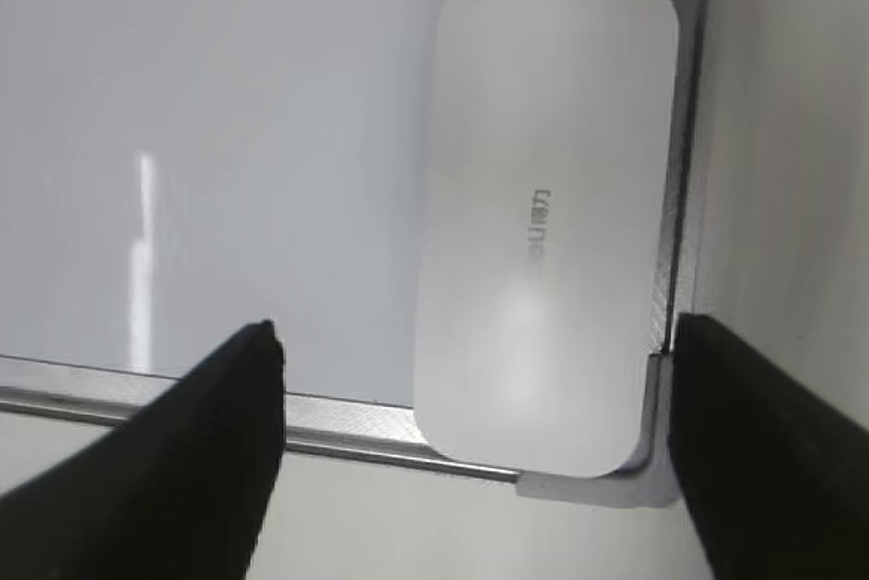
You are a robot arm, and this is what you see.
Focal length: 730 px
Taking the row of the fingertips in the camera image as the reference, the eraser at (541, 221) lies above it.
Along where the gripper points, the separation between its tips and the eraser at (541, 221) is 0.079 meters.
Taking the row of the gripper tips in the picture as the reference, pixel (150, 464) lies below it.
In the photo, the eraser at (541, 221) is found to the right of the gripper.
